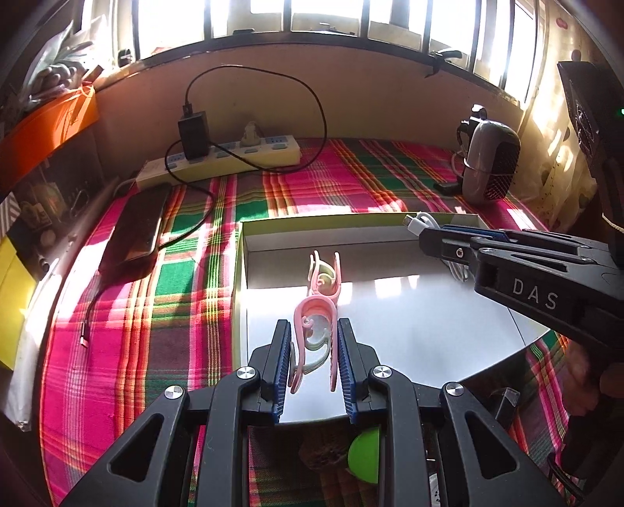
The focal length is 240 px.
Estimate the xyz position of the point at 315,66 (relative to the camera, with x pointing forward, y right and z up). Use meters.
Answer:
(0.317, 0.007, 0.350)

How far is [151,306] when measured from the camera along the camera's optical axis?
0.17 metres

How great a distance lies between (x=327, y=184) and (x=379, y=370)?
25.6cm

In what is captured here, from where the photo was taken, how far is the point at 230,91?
1.060ft

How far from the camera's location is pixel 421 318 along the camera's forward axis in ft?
0.56

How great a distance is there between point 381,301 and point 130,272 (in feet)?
0.76

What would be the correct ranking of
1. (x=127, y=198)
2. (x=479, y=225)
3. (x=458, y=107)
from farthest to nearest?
(x=458, y=107) > (x=127, y=198) > (x=479, y=225)

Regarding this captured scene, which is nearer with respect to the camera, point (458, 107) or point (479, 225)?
point (479, 225)

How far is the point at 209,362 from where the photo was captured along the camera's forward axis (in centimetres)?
14.4

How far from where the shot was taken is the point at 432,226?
0.16 metres

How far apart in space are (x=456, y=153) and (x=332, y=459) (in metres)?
0.59

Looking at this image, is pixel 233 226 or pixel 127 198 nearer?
pixel 233 226

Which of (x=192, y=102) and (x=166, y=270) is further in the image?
(x=192, y=102)

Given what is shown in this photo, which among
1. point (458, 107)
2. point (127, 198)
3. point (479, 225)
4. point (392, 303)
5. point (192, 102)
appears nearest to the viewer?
point (392, 303)

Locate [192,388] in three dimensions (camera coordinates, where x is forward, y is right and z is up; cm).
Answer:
(12.9, -7.9, -8.1)

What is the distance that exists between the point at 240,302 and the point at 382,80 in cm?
46.4

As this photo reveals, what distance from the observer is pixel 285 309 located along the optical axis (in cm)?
17.3

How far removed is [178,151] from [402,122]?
0.45m

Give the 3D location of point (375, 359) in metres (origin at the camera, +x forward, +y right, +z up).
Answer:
(0.085, 0.024, -0.036)

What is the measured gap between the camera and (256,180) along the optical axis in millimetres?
300

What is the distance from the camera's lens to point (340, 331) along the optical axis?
10.5 centimetres

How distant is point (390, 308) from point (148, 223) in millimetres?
259

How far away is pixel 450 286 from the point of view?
191mm
